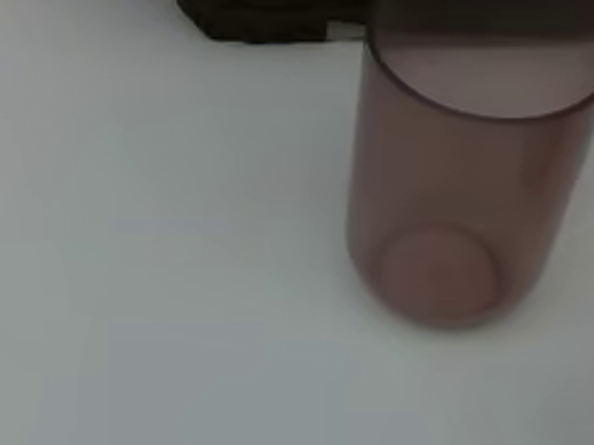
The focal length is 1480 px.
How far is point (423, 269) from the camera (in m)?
0.437
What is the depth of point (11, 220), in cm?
47.7
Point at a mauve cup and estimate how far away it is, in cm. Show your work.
Pixel: (492, 55)
Endpoints: (362, 99), (573, 178)
Apparent size = √((573 − 362)² + (178 − 99)²) = 225 px
Physical size ≈ 6.2 cm
Depth = focal length × physical size ÷ apparent size = 1480 × 6.2 ÷ 225 = 40.8 cm
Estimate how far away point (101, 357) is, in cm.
44.7
